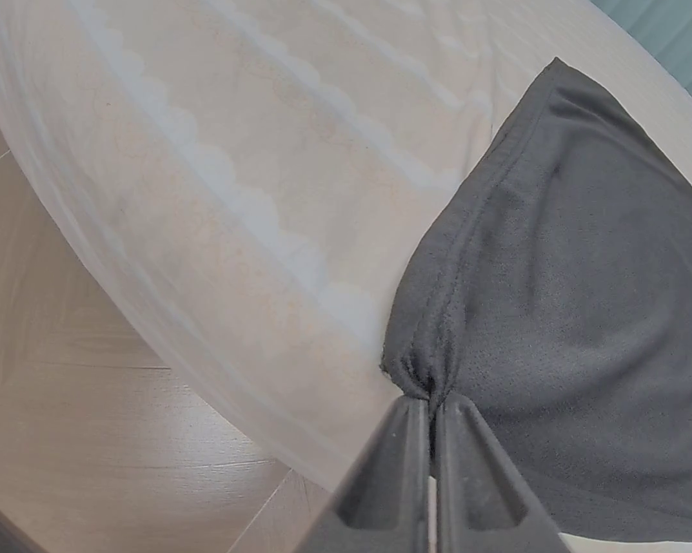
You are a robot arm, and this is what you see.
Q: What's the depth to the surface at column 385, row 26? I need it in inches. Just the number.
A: 8.4
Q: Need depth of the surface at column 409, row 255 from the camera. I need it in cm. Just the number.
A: 14.1
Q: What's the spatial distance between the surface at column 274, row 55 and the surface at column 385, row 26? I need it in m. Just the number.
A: 0.105
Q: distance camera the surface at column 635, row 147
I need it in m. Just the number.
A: 0.243
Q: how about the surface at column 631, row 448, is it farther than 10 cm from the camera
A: Yes.
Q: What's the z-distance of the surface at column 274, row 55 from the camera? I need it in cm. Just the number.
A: 17.1
